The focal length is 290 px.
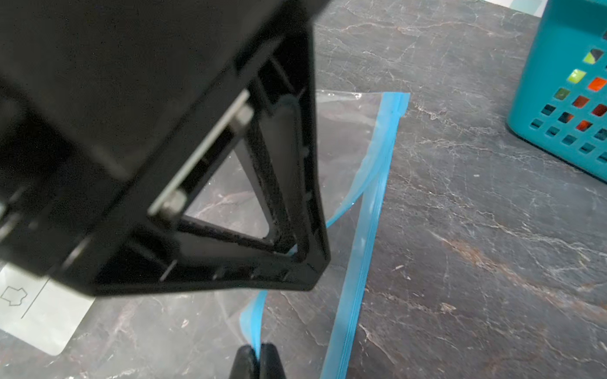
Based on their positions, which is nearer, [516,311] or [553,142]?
[516,311]

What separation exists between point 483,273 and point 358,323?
8.4 cm

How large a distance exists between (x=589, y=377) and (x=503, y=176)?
0.12 metres

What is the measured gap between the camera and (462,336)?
0.559 feet

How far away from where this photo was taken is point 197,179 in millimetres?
60

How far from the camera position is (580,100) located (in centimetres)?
22.5

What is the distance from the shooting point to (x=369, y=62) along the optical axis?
1.068 feet

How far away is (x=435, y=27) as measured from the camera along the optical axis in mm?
375

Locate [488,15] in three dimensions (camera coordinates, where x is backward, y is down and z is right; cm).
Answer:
(-39.6, -19.3, 21.5)

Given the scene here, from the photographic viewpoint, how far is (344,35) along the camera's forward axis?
35.7 cm

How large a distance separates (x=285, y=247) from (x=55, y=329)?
0.15 meters

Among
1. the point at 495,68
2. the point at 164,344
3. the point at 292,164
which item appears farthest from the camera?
the point at 495,68

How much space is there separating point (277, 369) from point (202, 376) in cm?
9.0

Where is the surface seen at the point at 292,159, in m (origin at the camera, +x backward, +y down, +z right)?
(-0.079, -0.007, -0.004)

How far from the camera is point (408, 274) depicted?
0.19 m

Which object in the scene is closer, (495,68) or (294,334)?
(294,334)

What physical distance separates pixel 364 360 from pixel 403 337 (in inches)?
0.98

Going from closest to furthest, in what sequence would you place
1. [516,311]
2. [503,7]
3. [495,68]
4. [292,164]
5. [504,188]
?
[292,164]
[516,311]
[504,188]
[495,68]
[503,7]

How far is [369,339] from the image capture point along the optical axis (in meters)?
0.16

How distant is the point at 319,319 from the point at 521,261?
130mm

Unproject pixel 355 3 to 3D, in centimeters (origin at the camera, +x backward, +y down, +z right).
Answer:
(-40.8, -22.7, 6.3)

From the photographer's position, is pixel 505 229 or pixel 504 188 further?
pixel 504 188

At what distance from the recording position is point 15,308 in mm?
149
